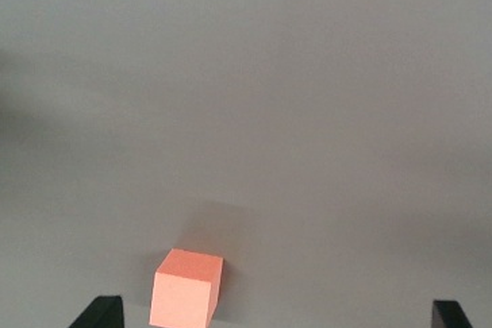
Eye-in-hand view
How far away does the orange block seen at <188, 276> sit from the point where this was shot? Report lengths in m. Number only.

0.552

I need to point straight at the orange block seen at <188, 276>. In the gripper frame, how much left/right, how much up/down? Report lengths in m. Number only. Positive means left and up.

0.122, -0.150

